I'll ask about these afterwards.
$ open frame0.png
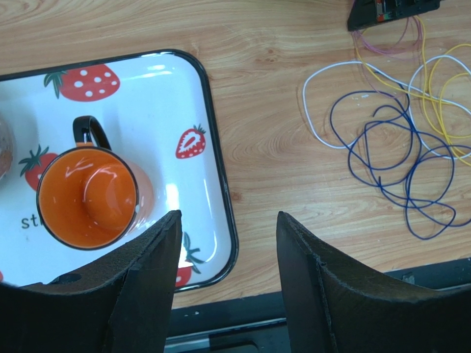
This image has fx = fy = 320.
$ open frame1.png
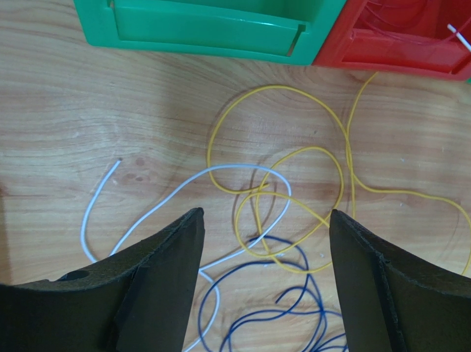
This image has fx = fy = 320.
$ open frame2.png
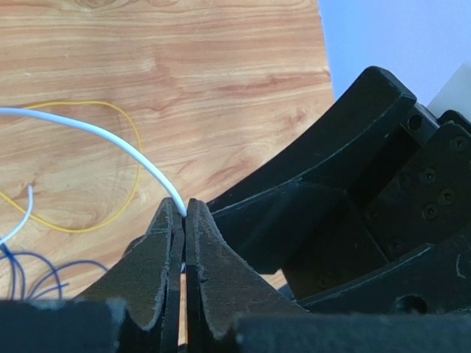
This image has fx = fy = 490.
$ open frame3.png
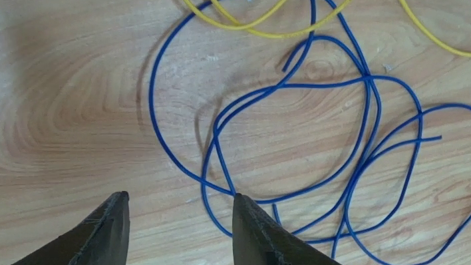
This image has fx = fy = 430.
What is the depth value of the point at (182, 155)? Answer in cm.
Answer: ~19.1 centimetres
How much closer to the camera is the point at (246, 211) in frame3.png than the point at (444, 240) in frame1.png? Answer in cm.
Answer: 15.8 centimetres
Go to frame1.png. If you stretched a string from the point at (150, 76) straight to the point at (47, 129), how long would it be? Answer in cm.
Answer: ~6.6 centimetres
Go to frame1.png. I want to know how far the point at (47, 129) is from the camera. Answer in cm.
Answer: ~19.7 centimetres
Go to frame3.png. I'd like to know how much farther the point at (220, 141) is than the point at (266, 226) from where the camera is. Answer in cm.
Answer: ~8.6 centimetres
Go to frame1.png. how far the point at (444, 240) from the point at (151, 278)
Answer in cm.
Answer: ~29.8 centimetres
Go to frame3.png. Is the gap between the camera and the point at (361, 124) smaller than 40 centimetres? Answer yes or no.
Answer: Yes
